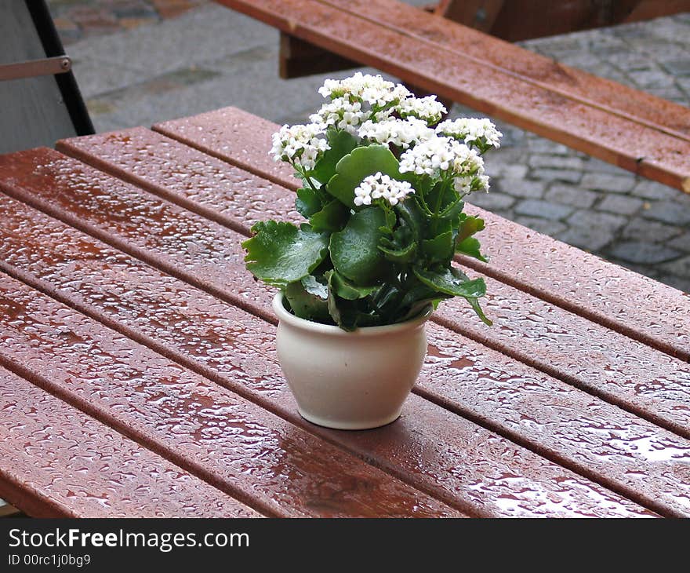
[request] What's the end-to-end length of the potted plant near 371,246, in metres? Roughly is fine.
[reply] About 0.28m
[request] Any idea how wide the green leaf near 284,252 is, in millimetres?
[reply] About 52mm
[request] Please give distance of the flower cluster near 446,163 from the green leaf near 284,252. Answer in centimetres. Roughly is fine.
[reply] About 17cm
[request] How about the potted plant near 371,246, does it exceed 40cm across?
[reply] No
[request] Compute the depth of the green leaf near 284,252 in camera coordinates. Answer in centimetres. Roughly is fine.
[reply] About 146cm
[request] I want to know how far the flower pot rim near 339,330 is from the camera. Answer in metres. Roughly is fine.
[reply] About 1.43m
